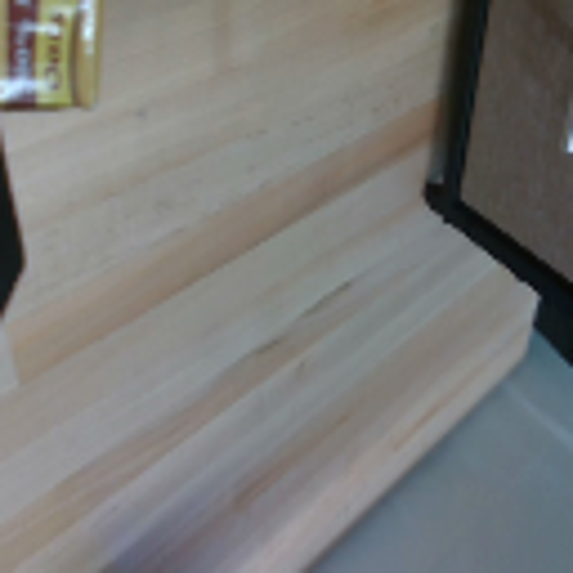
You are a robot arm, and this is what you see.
Could you estimate how far the spot at pixel 252,82 is from the camera? Roughly is fine.
38 centimeters

closer to camera: the spot at pixel 15,364 or the spot at pixel 176,333?
The spot at pixel 15,364

Which one is more distant from the lens: the spot at pixel 149,525 or the spot at pixel 387,329?
The spot at pixel 387,329

I'd like the distance from the camera to the spot at pixel 167,203. Roughly is fine.
37 centimeters

Tell me the distance from the camera to the spot at pixel 212,543. Roughly is fine.
53 centimeters

